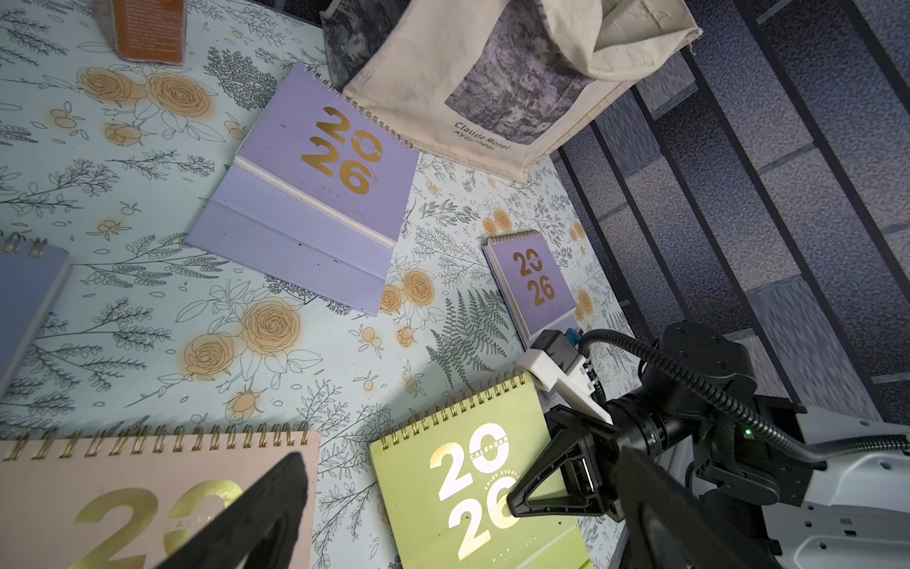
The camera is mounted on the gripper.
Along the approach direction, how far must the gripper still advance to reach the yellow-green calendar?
It's 11.2 cm.
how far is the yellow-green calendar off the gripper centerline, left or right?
Looks like 0.7 cm left.
